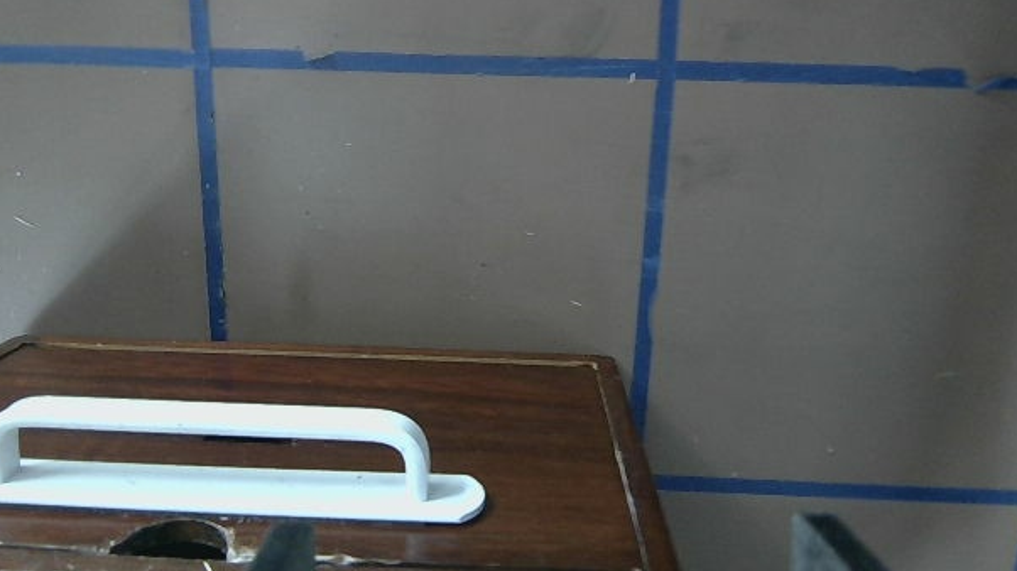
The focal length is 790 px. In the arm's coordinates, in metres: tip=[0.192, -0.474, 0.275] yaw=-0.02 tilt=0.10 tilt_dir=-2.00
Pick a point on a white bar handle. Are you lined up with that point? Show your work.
White bar handle: at (237, 419)
Spot straight below the gripper: (534, 258)
Offset right in the image ≈ -0.109 m
Offset up in the image ≈ -0.024 m
Image right, in the arm's axes = (cos(yaw), sin(yaw)) = (cos(-0.02), sin(-0.02)) = (1.000, -0.020)
Image up, in the arm's axes = (-sin(yaw), cos(yaw)) = (0.020, 1.000)
Move = offset right · image right + offset up · image up = -0.109 · (1.000, -0.020) + (-0.024) · (0.020, 1.000) = (-0.109, -0.022) m
Goal = tip + move = (0.192, -0.474) + (-0.109, -0.022) = (0.083, -0.496) m
Distance to move = √((-0.109)² + (-0.022)²) = 0.111 m
Lined up (within 0.02 m)? 0.111 ≥ 0.02, so no
